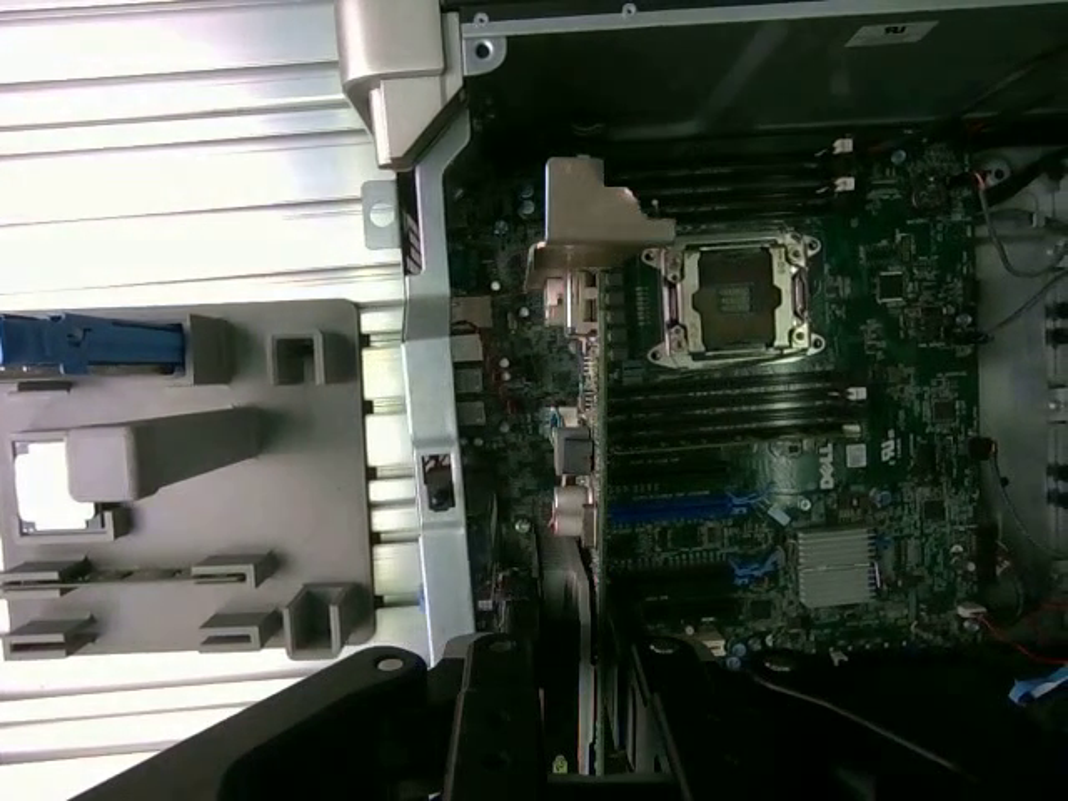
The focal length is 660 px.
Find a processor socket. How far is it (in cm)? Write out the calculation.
Position in the image: (736, 287)
Opposite edges: (663, 304), (808, 294)
Apparent span = √((808 − 663)² + (304 − 294)²) = 145 px
Real span ≈ 8.3 cm
Distance = focal length × real span ÷ apparent span = 660 × 8.3 ÷ 145 = 37.8 cm
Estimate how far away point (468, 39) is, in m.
0.22
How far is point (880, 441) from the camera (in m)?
0.38
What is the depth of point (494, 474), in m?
0.38
